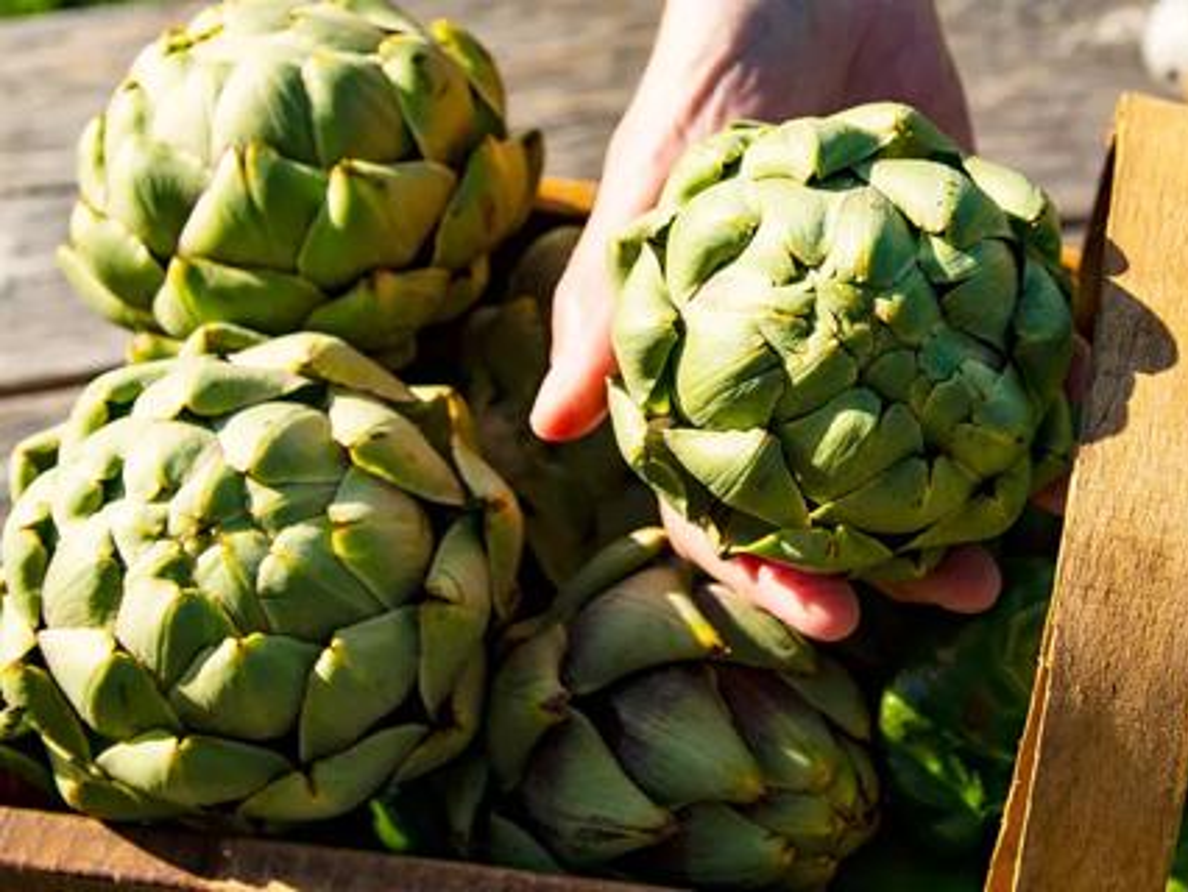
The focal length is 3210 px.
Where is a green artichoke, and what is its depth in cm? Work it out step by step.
Position in the image: (840, 344)
Edge pixels: (662, 193), (1024, 494)
Span in pixels = √((1024 - 662)² + (494 - 193)²) = 471 px
Actual span ≈ 10.0 cm
Depth = focal length · actual span / span in pixels = 3210 · 10.0 / 471 = 68.2 cm
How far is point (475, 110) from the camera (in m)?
0.795
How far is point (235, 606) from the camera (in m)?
0.698
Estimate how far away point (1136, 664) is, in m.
0.613
